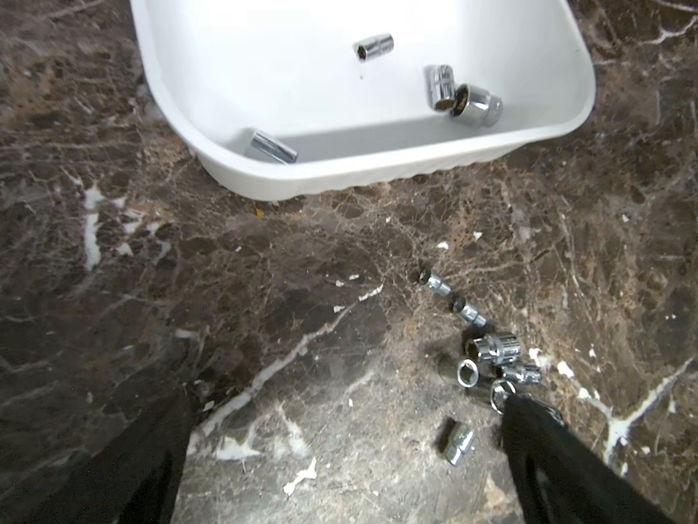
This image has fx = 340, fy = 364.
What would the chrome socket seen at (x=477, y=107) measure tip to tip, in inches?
1.3 in

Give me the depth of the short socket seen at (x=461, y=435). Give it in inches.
7.1 in

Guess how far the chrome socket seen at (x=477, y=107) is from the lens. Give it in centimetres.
22.4 cm

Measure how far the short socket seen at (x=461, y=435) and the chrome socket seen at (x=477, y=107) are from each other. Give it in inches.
7.3 in

